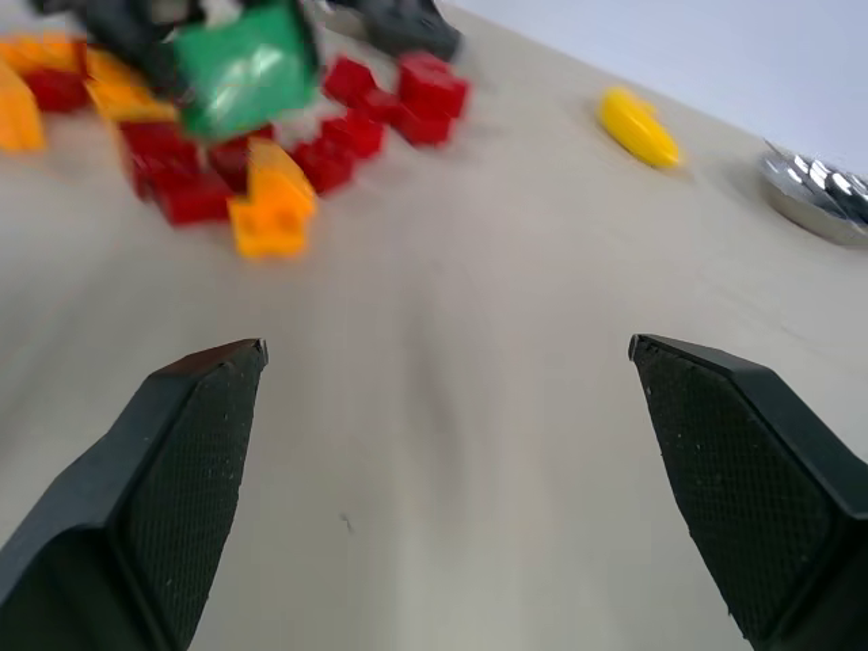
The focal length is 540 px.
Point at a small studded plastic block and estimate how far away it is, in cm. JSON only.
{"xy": [347, 80], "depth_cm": 40.2}
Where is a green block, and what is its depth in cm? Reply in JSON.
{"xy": [248, 68], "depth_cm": 22.1}
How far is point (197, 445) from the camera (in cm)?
7.2
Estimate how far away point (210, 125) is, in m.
0.224
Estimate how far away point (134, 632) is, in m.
0.060
